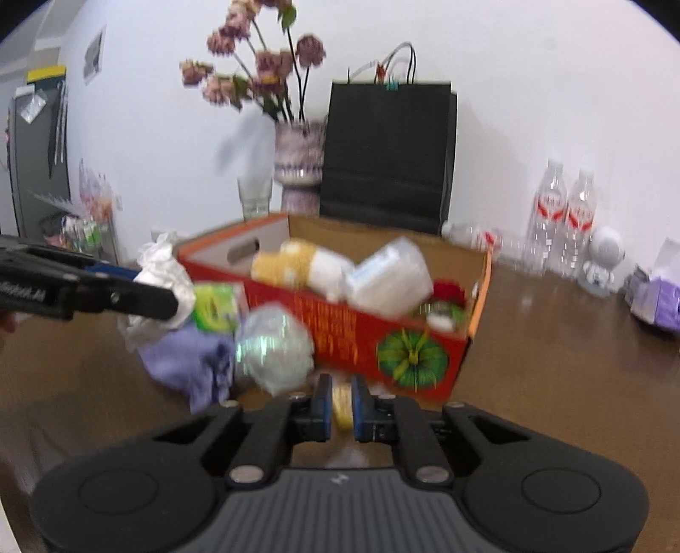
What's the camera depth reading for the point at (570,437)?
Maybe 209 mm.
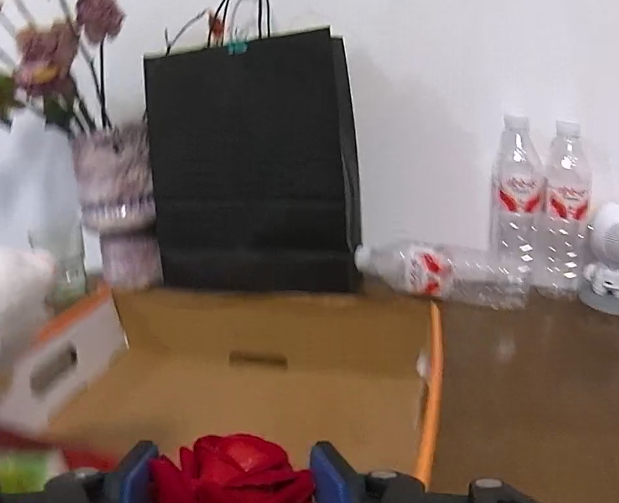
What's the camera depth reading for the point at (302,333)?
Maybe 442 mm.
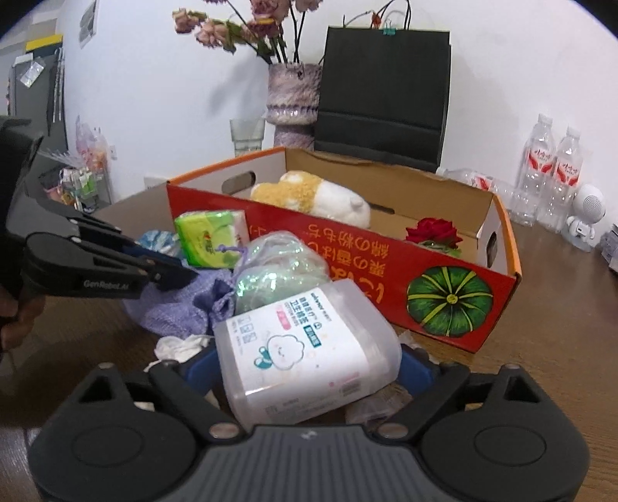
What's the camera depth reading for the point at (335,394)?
Maybe 122 mm.
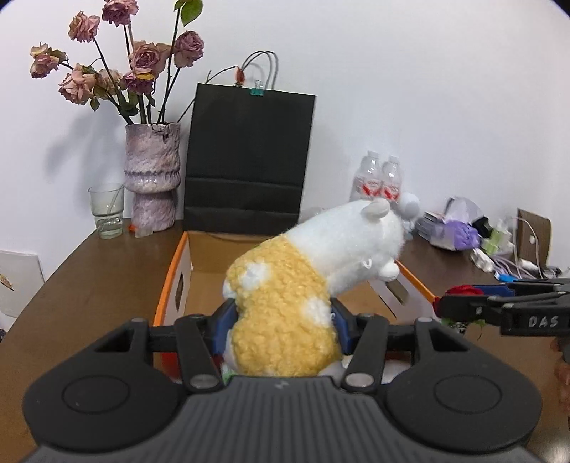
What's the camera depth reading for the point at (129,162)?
Maybe 484 mm.
